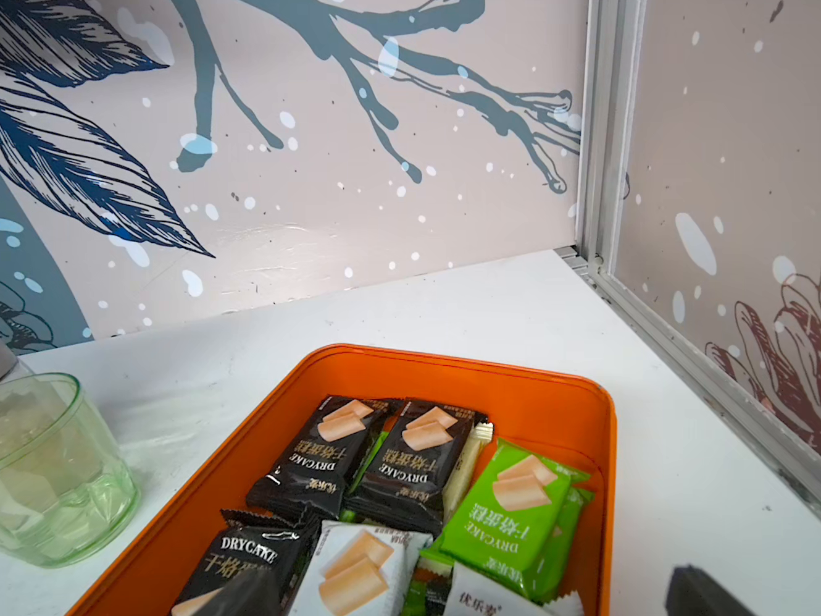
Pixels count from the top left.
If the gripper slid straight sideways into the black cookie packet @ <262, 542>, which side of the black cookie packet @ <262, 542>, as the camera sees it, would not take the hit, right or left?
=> left
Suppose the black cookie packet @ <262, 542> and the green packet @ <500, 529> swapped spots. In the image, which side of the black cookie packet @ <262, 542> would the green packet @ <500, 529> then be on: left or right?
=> left
